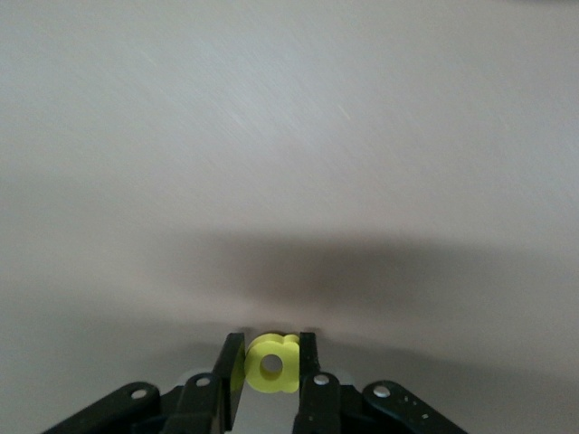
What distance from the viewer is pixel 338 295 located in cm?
16.4

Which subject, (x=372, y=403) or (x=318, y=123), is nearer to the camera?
(x=372, y=403)

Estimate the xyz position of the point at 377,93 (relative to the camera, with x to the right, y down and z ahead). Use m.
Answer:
(0.037, -0.056, 0.153)

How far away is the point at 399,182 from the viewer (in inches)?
6.18

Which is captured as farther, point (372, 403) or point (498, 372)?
point (498, 372)

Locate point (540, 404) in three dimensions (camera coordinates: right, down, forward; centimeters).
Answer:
(11.8, 8.8, 16.6)

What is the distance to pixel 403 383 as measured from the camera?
0.551 ft

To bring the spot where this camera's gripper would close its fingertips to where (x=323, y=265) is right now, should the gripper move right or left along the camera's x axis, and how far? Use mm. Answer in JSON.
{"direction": "right", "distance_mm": 25}

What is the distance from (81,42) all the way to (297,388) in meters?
0.18

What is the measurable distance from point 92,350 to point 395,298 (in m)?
0.15

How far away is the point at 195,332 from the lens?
17.0 cm

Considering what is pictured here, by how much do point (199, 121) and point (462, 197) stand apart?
0.12 metres

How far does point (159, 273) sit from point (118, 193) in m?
0.04

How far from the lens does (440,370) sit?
0.546ft

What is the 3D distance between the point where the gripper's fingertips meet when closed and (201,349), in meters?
0.04

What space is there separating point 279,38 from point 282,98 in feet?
0.08

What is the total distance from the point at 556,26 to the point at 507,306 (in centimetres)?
12.3

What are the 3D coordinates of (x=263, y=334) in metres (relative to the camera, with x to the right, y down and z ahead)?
(-0.013, 0.052, 0.158)

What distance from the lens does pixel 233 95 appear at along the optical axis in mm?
156

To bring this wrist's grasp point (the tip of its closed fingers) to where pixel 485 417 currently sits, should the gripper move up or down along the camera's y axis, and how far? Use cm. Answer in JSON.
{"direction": "down", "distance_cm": 3.3}

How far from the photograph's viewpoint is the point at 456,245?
0.16 meters

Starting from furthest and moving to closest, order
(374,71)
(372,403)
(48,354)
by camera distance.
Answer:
(48,354)
(374,71)
(372,403)

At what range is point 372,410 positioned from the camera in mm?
104

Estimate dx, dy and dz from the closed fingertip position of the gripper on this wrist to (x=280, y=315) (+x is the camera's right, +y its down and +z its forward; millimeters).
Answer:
(5, -17, 2)

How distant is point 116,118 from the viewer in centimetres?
15.9

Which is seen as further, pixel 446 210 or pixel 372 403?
pixel 446 210

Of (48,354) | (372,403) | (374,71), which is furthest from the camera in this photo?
(48,354)
